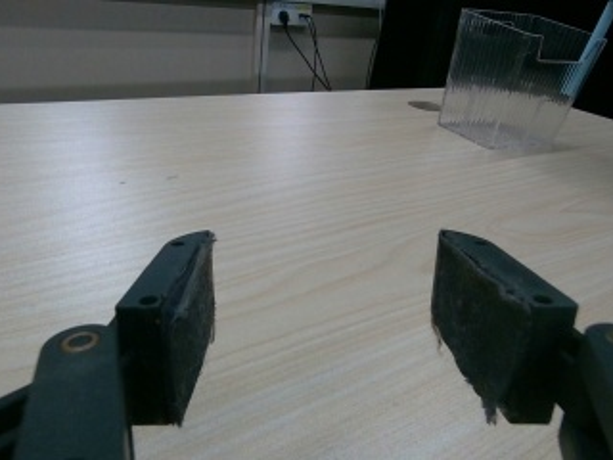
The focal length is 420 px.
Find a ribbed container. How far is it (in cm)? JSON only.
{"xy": [523, 58], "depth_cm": 36.0}
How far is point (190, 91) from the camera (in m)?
1.570
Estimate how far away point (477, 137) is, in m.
0.415
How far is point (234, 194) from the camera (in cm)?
27.8
